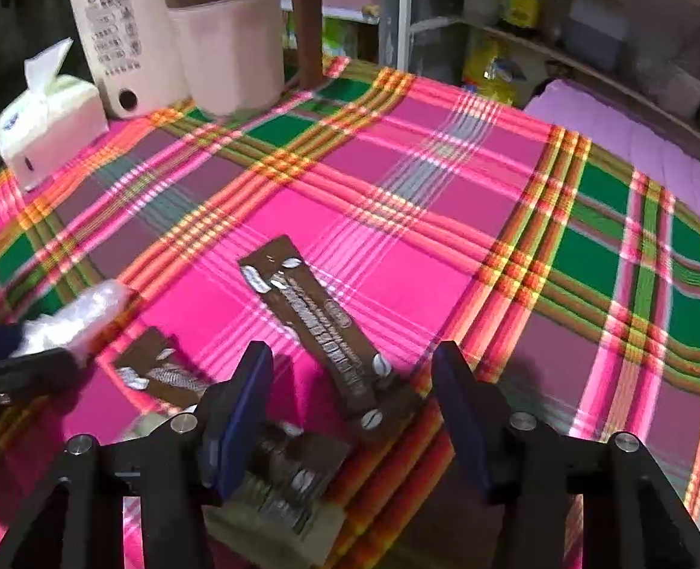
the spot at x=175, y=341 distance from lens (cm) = 15
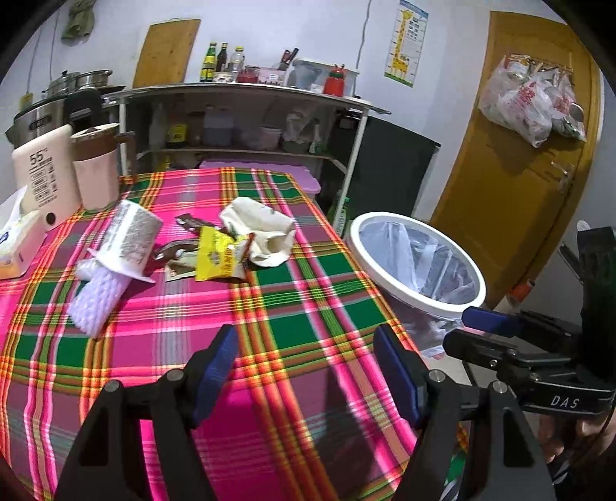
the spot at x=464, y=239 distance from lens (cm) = 129
